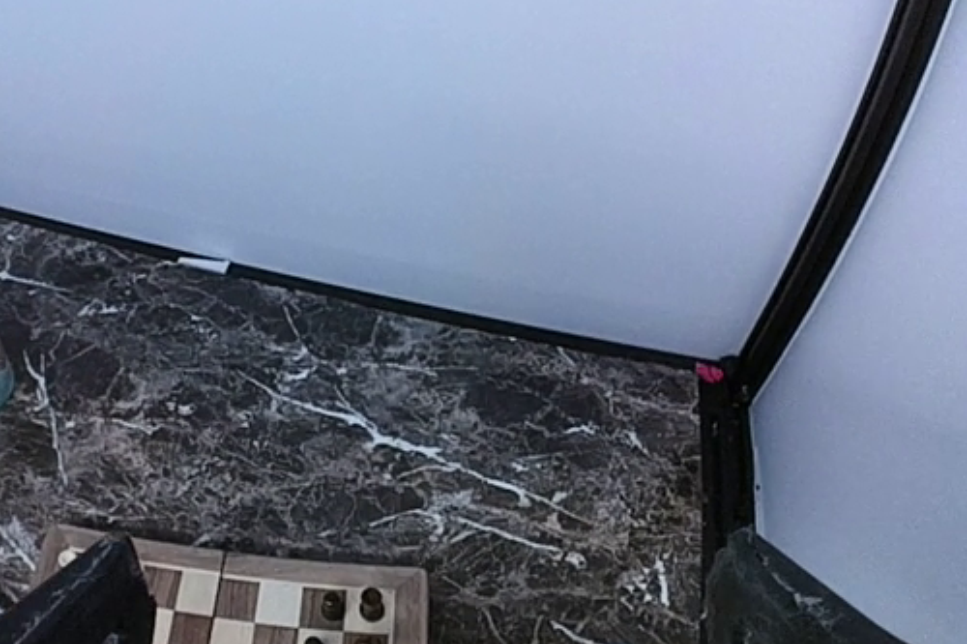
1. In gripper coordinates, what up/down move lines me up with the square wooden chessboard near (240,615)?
down: 30.3 centimetres
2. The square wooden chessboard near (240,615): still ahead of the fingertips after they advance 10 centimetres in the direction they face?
yep
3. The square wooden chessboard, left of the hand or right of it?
left
